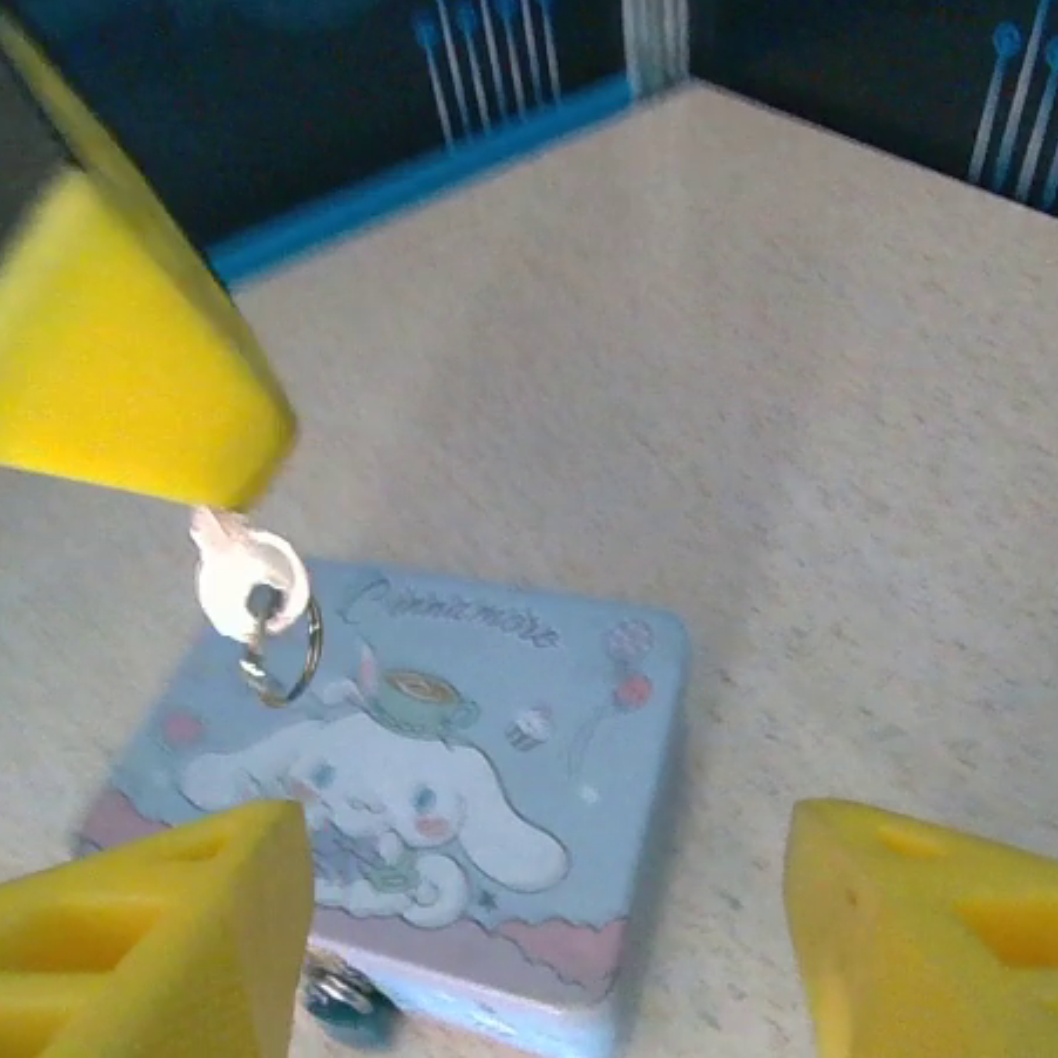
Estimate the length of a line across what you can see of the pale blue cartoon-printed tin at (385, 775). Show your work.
True span ≈ 13.0 cm
Edges: (345, 958), (431, 576)
Span in the image = sqrt((431 - 345)^2 + (958 - 576)^2) = 392 px
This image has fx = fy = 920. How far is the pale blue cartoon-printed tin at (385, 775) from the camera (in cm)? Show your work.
Distance from the camera = focal length * true span / span in the image = 920 * 13.0 / 392 = 30.5 cm
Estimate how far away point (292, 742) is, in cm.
29.6
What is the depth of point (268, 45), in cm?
65.8
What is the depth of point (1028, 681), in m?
0.36
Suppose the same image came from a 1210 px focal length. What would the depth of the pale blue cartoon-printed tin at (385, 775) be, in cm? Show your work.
Distance from the camera = focal length * true span / span in the image = 1210 * 13.0 / 392 = 40.1 cm
